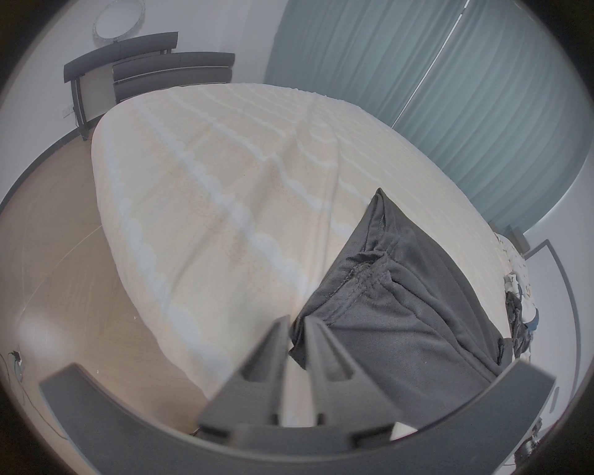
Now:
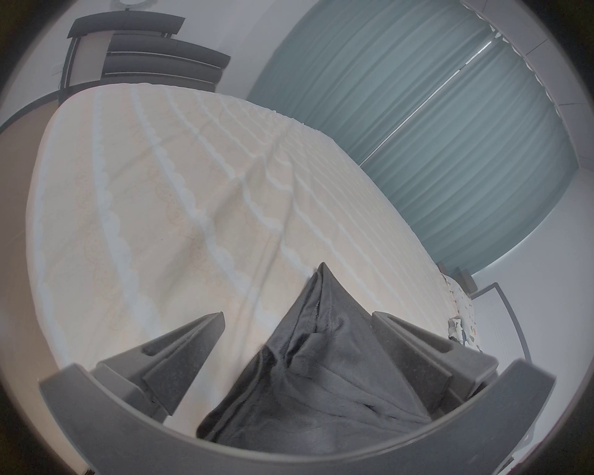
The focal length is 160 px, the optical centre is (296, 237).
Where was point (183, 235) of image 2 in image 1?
[260, 171]
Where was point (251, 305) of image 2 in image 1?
[326, 218]
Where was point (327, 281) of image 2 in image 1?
[386, 200]
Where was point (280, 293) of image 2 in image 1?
[347, 212]
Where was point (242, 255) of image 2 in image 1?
[310, 184]
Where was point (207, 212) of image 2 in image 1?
[274, 156]
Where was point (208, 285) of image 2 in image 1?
[288, 202]
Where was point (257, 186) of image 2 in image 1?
[306, 140]
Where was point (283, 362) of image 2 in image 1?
[363, 262]
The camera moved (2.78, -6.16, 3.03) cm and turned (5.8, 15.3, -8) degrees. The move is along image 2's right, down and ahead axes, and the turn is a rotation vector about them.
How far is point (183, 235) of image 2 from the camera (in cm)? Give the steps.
Match in image 1: (260, 171)
Lens distortion: too large to triangulate
Depth ≈ 12.5 cm
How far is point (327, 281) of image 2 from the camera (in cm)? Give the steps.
Match in image 1: (386, 200)
Lens distortion: too large to triangulate
Depth ≈ 18.8 cm
